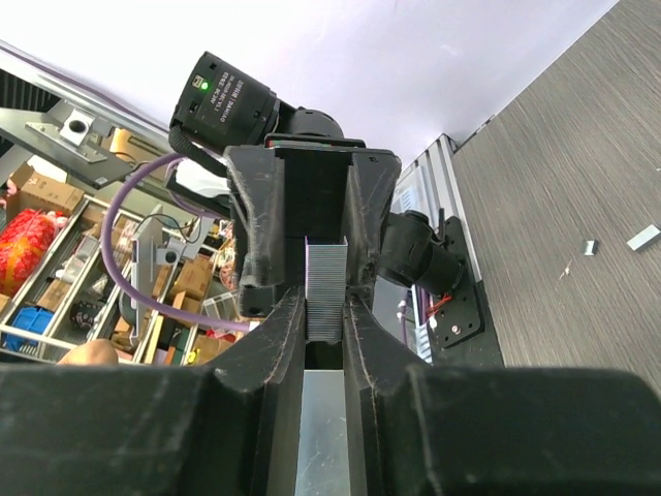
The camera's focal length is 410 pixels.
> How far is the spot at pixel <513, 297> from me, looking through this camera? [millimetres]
About 468 mm.
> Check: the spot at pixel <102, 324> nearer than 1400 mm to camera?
No.
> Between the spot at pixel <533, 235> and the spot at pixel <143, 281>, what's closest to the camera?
The spot at pixel <533, 235>.
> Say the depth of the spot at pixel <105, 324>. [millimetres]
About 3350 mm.
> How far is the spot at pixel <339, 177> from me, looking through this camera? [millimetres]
About 198 mm.
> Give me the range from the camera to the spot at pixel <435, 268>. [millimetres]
About 522 mm.
